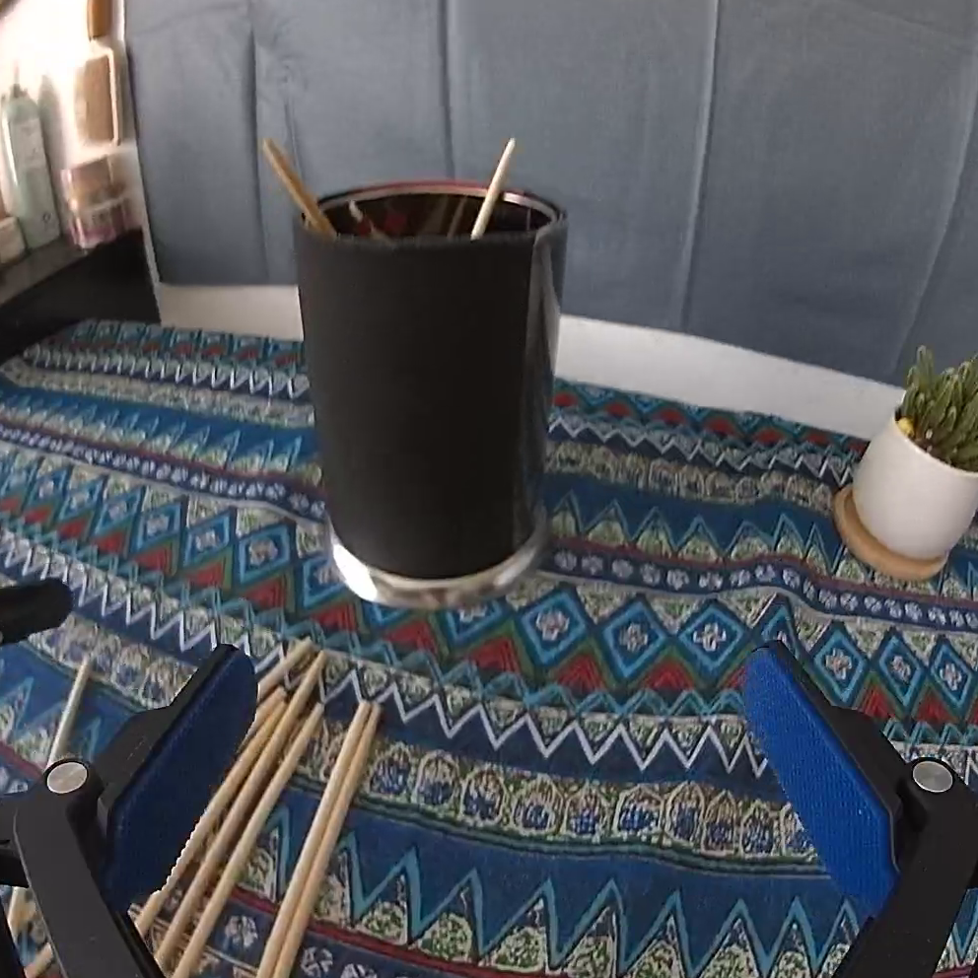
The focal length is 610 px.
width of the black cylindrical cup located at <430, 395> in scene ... 9.5 centimeters.
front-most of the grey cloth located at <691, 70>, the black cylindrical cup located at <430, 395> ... The black cylindrical cup.
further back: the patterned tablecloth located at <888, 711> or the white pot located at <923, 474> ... The white pot.
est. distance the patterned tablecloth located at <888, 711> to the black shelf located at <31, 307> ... 74.0 centimeters.
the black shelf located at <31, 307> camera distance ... 46.0 centimeters.
